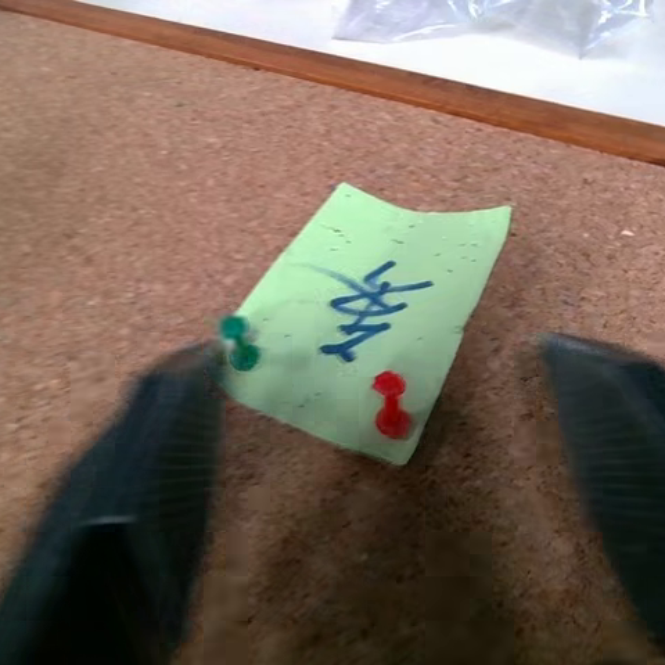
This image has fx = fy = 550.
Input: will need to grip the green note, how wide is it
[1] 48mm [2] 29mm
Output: [1] 48mm
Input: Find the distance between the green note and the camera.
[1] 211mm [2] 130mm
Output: [2] 130mm
